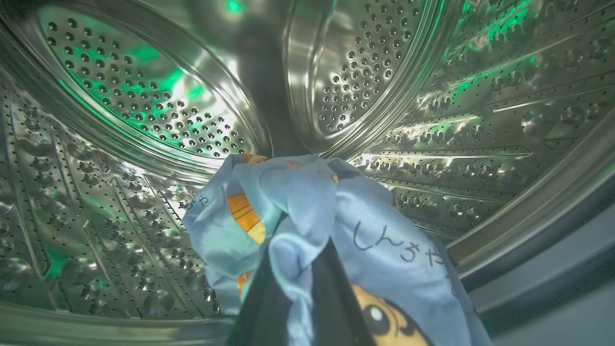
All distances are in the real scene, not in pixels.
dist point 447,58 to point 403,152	119 millimeters.
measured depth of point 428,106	286 millimeters.
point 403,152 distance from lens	299 millimeters.
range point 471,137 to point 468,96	45 millimeters.
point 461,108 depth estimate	249 millimeters.
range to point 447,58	265 millimeters.
